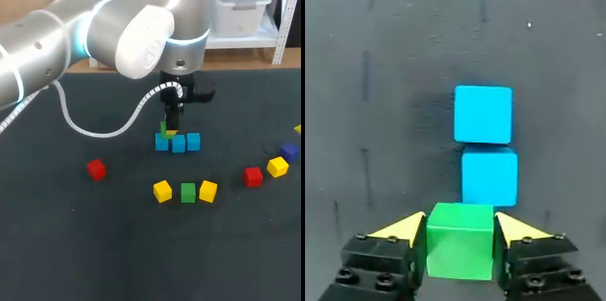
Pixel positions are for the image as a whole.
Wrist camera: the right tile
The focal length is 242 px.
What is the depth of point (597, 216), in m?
0.152
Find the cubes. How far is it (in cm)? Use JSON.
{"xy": [483, 116], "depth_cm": 12.7}
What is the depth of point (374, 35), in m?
0.161
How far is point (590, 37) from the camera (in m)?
0.147
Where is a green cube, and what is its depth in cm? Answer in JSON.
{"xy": [460, 246], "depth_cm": 9.9}
